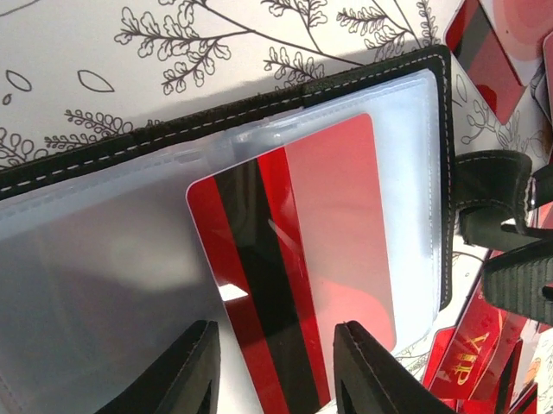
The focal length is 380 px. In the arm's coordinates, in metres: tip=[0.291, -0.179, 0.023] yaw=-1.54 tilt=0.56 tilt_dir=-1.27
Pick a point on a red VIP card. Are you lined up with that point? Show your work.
Red VIP card: pixel (286, 210)
Where the gripper would land: (267, 329)
Offset right in the image: about 0.006 m
Offset up in the image: about 0.032 m
Image right, in the arm's axes = (cos(yaw), sin(yaw)) = (cos(-1.54), sin(-1.54)) = (0.031, -1.000)
Image up, in the arm's axes = (-sin(yaw), cos(yaw)) = (1.000, 0.031)
Move = offset right * image right + offset up * image up = 0.006 * (0.031, -1.000) + 0.032 * (1.000, 0.031) = (0.032, -0.005) m
New position = tip + move = (0.291, -0.179) + (0.032, -0.005) = (0.323, -0.184) m
Distance to move = sqrt(0.032^2 + (-0.005)^2) = 0.032 m
Lined up (within 0.02 m)? 0.032 >= 0.02, so no
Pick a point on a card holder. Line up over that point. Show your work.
Card holder: pixel (60, 278)
Where the gripper would land: (267, 329)
Offset right in the image: about -0.045 m
Offset up in the image: about 0.025 m
Image right, in the arm's axes = (cos(yaw), sin(yaw)) = (cos(-1.54), sin(-1.54)) = (0.031, -1.000)
Image up, in the arm's axes = (-sin(yaw), cos(yaw)) = (1.000, 0.031)
Move = offset right * image right + offset up * image up = -0.045 * (0.031, -1.000) + 0.025 * (1.000, 0.031) = (0.024, 0.046) m
New position = tip + move = (0.291, -0.179) + (0.024, 0.046) = (0.315, -0.133) m
Distance to move = sqrt(0.024^2 + 0.046^2) = 0.052 m
Lined up to begin with (within 0.02 m)? 0.052 >= 0.02, so no
